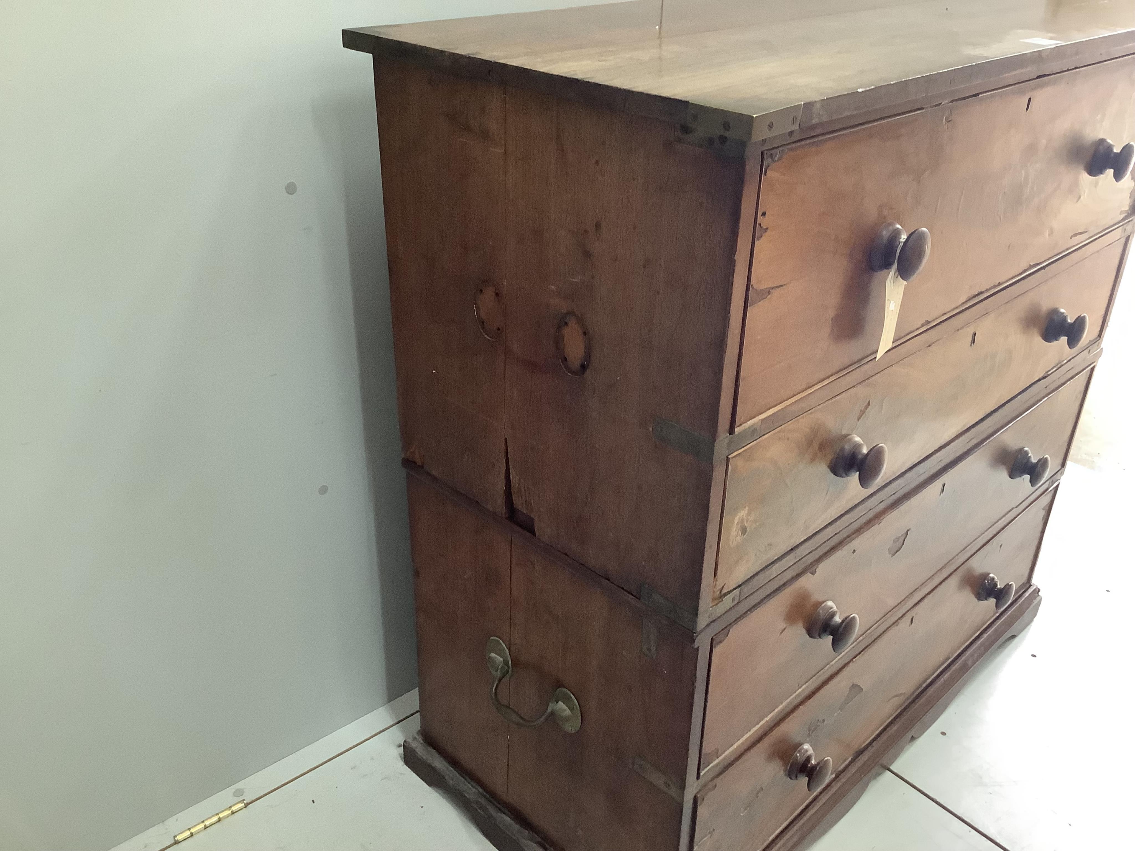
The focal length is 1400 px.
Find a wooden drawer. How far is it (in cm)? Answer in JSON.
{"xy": [905, 410], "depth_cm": 163.1}
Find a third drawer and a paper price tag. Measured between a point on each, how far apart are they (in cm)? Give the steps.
Third drawer: pixel (874, 570), depth ≈ 175.0 cm
Paper price tag: pixel (890, 309), depth ≈ 148.2 cm
Difference in the image plane ≈ 30.8 cm
Depth difference = 175.0 − 148.2 = 26.8 cm
Total distance = √(difference in the image plane² + depth difference²) = √(30.8² + 26.8²) = 40.8 cm
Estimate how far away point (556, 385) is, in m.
1.508
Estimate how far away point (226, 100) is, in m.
1.582
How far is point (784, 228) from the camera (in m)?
1.322
